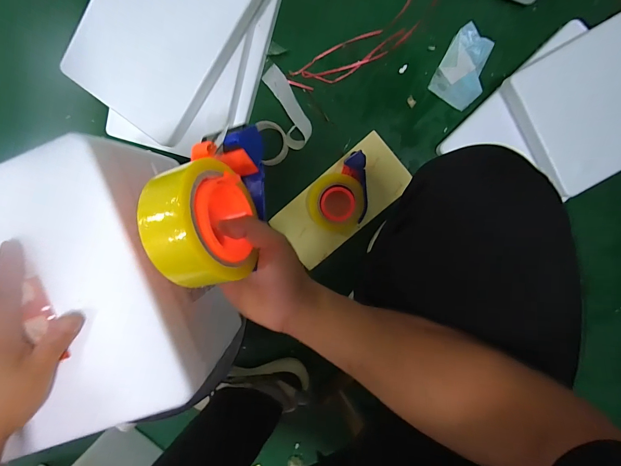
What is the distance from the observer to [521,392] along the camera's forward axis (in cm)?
24.1

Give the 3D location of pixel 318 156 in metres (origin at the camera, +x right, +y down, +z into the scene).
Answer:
(0.017, -0.173, 0.720)

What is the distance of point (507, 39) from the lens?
67.5 cm

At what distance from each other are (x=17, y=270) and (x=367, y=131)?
61.7cm

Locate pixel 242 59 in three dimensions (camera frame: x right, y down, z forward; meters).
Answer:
(-0.138, -0.350, 0.644)

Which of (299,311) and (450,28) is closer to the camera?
(299,311)

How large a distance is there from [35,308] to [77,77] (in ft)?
1.769

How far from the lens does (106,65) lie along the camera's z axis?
64.2 cm

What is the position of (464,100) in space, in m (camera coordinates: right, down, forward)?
(0.326, -0.281, 0.676)

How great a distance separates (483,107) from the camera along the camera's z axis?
0.656 metres

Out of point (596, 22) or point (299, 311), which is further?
point (596, 22)

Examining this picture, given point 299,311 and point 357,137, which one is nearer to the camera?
point 299,311

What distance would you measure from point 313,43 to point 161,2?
0.313m

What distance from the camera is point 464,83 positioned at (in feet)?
2.212

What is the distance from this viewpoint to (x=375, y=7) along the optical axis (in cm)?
66.2

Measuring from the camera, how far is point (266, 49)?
67.5 cm

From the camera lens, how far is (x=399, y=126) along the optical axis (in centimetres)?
69.4

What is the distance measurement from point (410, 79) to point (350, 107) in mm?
138

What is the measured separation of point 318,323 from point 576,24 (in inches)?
30.76

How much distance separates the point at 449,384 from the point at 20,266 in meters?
0.385

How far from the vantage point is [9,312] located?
28.2 centimetres
